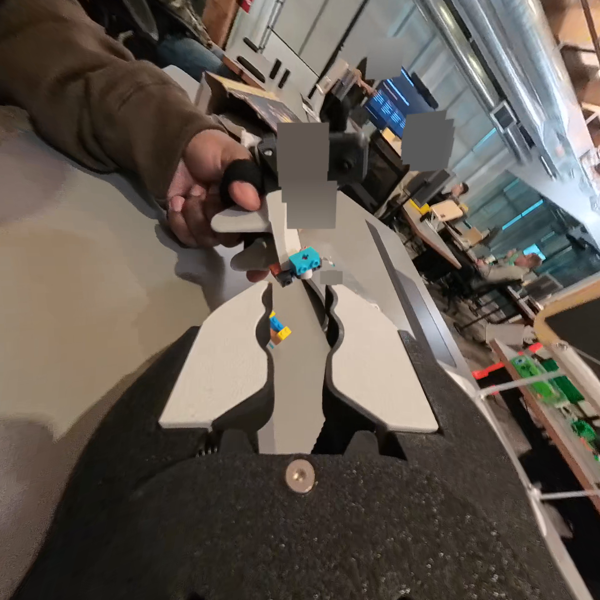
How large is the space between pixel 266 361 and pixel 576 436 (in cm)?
204.3

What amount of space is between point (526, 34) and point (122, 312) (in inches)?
222.49

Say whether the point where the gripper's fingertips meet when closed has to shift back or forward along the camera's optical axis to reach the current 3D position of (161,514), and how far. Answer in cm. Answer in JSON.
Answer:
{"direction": "back", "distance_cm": 10.0}

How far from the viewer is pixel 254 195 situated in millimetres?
175

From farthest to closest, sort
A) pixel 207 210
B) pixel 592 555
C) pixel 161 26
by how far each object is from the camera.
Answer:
pixel 161 26, pixel 592 555, pixel 207 210

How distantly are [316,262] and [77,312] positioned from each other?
0.161 metres

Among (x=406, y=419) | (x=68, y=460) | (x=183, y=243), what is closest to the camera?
(x=406, y=419)

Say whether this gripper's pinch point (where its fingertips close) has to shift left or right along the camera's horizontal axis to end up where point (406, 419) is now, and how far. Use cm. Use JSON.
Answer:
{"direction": "right", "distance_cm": 2.8}

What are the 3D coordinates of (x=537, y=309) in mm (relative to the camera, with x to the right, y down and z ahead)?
(3692, 143, 3916)

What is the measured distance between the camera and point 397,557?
4.1cm

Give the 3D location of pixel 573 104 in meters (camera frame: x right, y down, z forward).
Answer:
(4.254, -3.039, 3.914)

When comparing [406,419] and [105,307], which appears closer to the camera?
[406,419]

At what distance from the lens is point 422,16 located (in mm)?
4521

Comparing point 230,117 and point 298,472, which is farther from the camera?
point 230,117

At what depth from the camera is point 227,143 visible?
0.207 meters

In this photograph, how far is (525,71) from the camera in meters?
3.874

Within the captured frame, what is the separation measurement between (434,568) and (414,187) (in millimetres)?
2341

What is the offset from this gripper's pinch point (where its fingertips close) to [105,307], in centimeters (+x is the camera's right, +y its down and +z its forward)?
(-13.8, 1.3, 3.4)

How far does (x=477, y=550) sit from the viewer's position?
0.136 feet

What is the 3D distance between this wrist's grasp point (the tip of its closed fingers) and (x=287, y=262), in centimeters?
2.3

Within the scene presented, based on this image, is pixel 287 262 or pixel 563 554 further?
pixel 563 554

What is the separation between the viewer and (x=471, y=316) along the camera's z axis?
15.250 ft

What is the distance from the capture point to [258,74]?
4.947 ft

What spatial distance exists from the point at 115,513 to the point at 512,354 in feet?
6.563

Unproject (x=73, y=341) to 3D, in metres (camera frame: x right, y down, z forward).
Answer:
(-0.141, 0.026, 0.156)

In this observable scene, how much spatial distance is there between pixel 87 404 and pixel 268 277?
20.5 centimetres

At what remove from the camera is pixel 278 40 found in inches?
181.04
